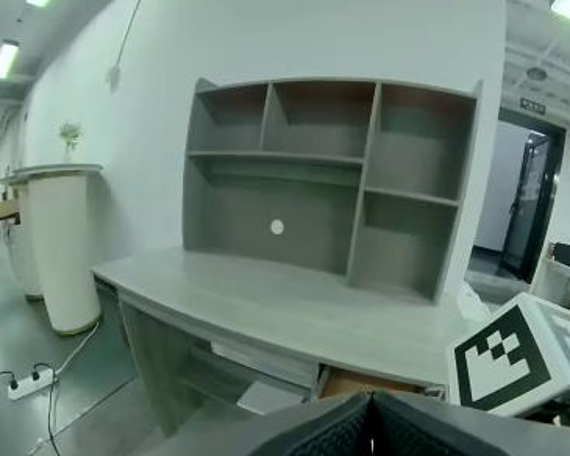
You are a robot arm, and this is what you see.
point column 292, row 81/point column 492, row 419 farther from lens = point column 292, row 81
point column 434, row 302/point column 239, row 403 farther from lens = point column 239, row 403
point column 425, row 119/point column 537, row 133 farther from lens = point column 537, row 133
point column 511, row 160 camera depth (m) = 2.600
